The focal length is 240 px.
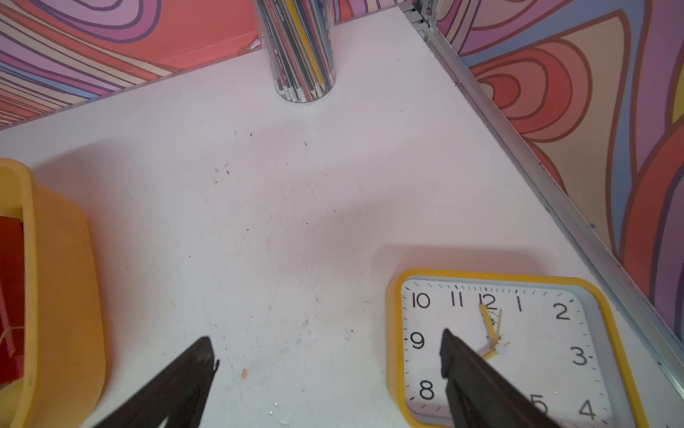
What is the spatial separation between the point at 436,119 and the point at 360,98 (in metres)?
0.10

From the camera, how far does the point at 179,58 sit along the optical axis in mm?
370

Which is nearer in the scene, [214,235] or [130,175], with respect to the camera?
[214,235]

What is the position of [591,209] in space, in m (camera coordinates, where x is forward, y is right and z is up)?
(0.237, 0.256, 0.004)

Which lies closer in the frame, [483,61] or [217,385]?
[217,385]

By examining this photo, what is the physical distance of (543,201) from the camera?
0.832 ft

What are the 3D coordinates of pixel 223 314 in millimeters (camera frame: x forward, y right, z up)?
(223, -102, -87)

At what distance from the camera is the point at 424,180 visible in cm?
26.1

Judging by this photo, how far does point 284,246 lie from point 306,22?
0.703ft

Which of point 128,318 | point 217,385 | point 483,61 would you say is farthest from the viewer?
point 483,61

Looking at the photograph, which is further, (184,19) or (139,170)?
(184,19)

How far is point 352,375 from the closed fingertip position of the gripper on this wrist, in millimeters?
130

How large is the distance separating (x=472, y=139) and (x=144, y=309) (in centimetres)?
38.2

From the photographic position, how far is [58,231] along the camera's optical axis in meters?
0.21

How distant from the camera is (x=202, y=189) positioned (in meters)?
0.27

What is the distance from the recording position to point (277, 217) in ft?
0.84

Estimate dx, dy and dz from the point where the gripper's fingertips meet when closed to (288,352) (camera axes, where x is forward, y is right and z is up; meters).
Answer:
(0.114, -0.041, -0.062)

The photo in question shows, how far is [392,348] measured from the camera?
0.18m

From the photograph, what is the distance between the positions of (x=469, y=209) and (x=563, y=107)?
0.13 metres

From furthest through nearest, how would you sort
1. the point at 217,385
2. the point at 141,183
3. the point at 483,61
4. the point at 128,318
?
the point at 483,61, the point at 141,183, the point at 128,318, the point at 217,385

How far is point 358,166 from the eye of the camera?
0.27m

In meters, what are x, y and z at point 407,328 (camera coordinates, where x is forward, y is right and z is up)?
(0.175, 0.054, -0.078)

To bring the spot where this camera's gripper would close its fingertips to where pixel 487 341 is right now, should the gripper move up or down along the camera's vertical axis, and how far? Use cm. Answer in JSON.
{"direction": "down", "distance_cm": 3.4}

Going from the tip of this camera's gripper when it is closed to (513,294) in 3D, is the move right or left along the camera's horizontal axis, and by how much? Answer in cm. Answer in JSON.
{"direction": "right", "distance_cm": 13.3}

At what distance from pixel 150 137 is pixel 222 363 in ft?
0.89

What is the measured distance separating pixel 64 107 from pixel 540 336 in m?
0.62

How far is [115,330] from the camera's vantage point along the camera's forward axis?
0.726 ft
